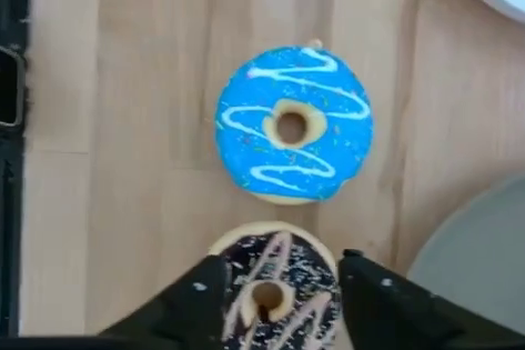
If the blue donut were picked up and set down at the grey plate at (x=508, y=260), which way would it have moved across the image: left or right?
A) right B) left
A
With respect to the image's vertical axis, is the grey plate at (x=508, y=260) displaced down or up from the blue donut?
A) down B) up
A
